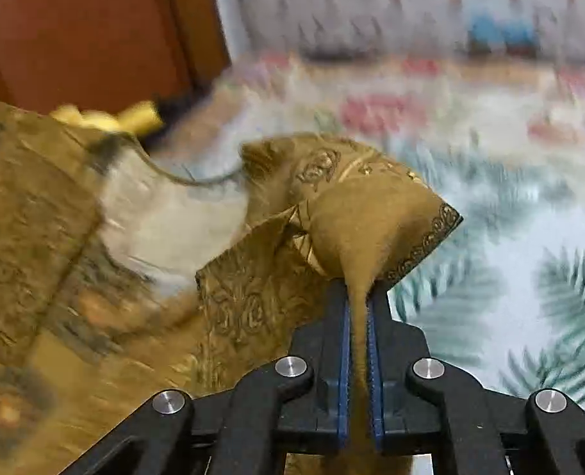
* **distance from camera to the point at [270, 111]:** 1.154 m
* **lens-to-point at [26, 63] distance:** 0.802 m
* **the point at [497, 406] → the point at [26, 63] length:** 1.158 m
